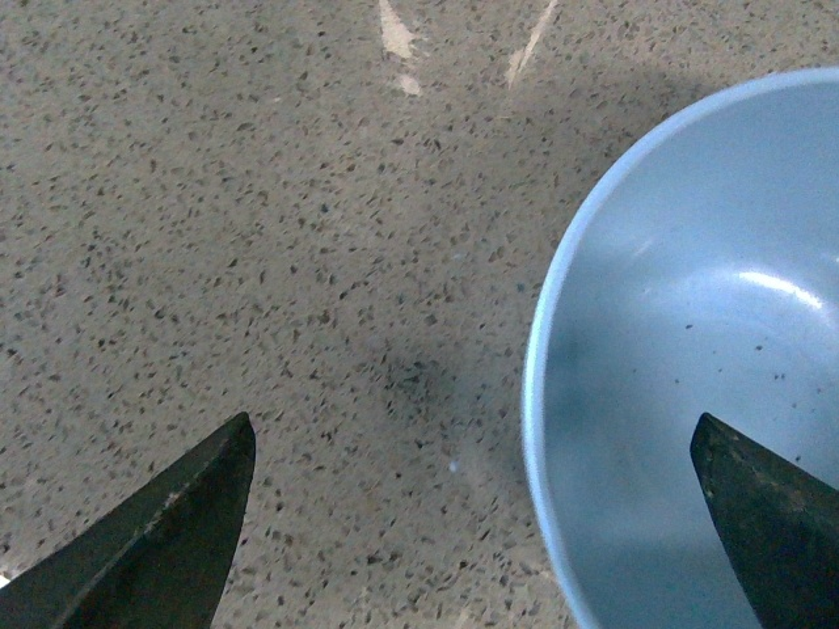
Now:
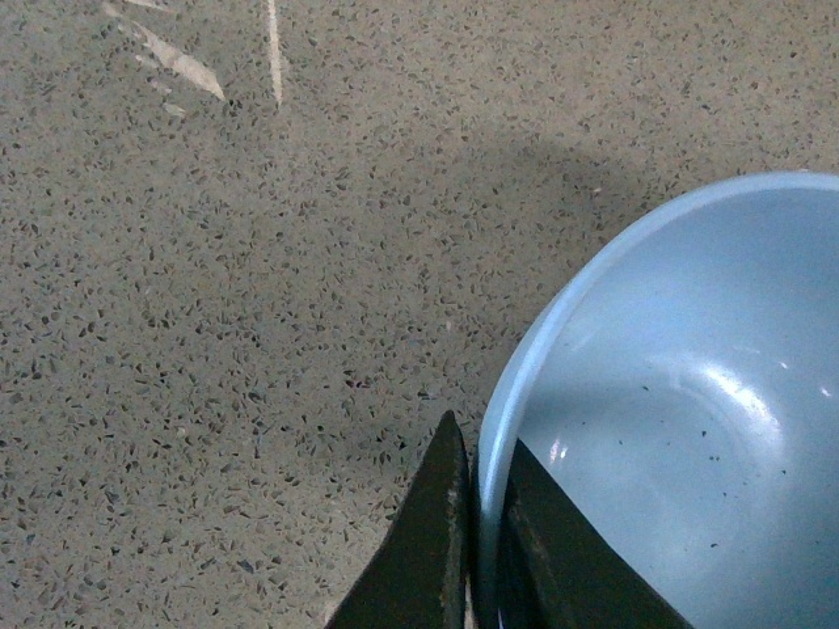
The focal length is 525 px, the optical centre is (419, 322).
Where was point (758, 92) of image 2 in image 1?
out of view
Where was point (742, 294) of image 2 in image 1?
out of view
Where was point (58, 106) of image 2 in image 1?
[454, 20]
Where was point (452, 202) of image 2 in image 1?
out of view
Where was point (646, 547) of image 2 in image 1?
out of view
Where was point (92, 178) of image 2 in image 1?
[494, 97]
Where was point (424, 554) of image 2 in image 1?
on the gripper
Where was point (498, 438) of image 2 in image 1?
moved
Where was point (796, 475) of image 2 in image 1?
out of view
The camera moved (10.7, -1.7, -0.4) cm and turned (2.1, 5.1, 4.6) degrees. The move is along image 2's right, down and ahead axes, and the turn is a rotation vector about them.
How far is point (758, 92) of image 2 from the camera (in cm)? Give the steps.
Match in image 1: out of view, so can't triangulate
Depth by eye ≈ 20.4 cm
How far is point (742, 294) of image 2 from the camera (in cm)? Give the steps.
Match in image 1: out of view, so can't triangulate
Depth by eye ≈ 12.1 cm
